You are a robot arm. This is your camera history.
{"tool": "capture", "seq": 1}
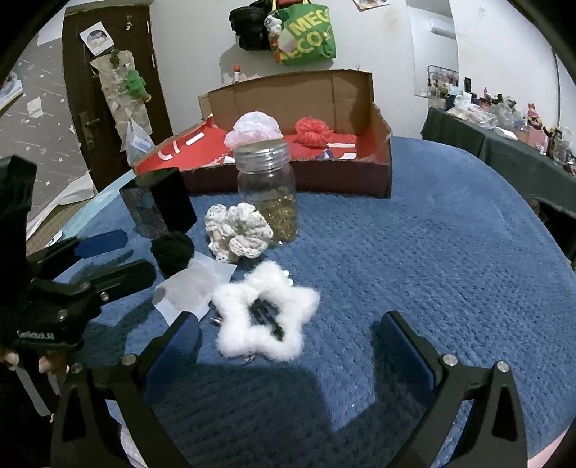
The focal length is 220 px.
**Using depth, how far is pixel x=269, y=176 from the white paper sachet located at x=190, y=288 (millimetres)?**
95 mm

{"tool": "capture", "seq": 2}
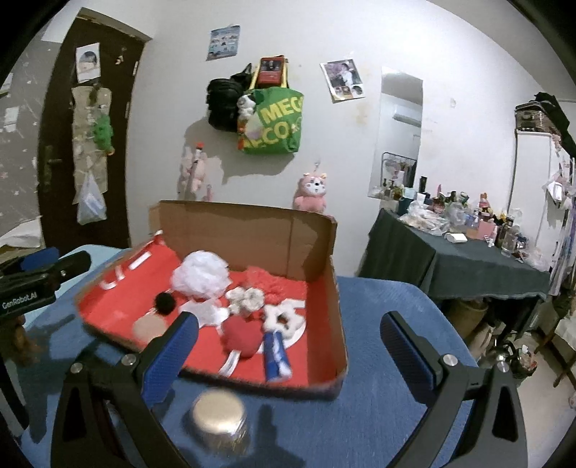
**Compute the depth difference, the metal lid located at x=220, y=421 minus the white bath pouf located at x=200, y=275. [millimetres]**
-206 mm

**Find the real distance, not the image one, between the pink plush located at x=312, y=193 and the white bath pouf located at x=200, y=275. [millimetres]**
968 mm

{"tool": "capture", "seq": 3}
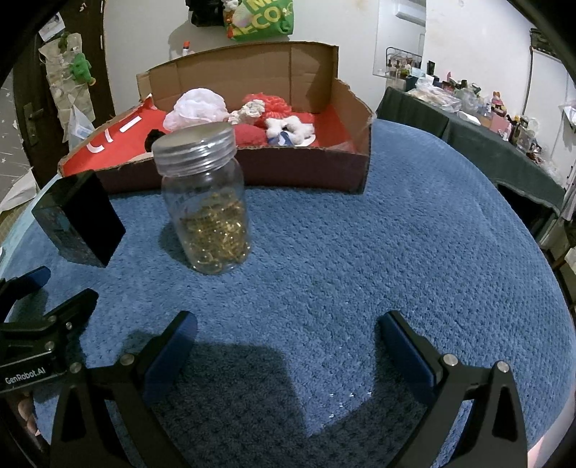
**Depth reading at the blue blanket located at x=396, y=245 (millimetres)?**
141 mm

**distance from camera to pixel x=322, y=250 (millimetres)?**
138 mm

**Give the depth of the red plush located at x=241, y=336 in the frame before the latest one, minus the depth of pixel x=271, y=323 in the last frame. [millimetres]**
142 mm

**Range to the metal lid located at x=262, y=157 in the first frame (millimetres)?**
134 mm

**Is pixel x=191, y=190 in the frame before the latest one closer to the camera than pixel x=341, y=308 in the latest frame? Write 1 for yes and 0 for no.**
0

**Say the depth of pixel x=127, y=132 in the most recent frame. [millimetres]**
260 mm

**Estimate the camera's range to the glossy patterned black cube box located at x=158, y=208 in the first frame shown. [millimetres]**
173 mm

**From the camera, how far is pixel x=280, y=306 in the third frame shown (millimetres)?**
113 mm

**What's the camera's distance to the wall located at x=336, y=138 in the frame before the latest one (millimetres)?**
1137 mm

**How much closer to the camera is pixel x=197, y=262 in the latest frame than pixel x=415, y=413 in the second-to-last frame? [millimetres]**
55 mm

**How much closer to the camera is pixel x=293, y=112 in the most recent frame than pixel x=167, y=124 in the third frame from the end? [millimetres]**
1022 mm

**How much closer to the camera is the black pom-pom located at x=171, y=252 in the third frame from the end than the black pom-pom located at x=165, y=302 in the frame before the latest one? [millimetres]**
137 mm

